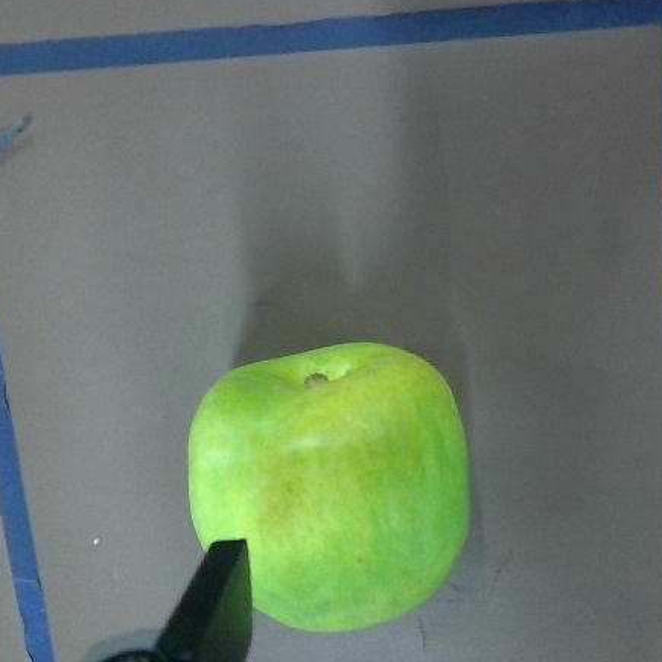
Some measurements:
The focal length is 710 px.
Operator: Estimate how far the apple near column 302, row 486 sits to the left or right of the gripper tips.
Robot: Left by 40 mm
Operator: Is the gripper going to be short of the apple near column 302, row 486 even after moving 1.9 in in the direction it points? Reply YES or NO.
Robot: NO
